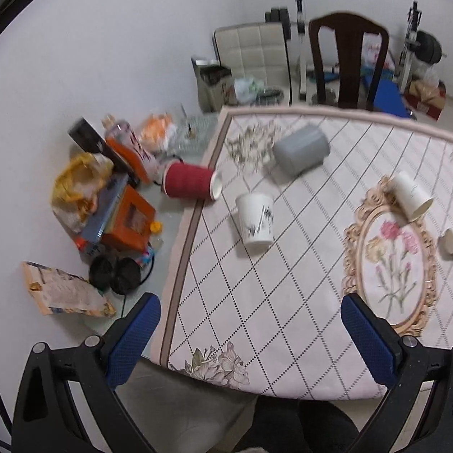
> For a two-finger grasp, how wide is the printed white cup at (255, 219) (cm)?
6.0cm
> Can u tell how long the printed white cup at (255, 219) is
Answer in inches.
3.7in
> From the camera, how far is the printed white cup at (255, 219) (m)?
0.383m
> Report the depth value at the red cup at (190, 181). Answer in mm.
439mm
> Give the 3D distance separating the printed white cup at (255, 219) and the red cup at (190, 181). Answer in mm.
166mm
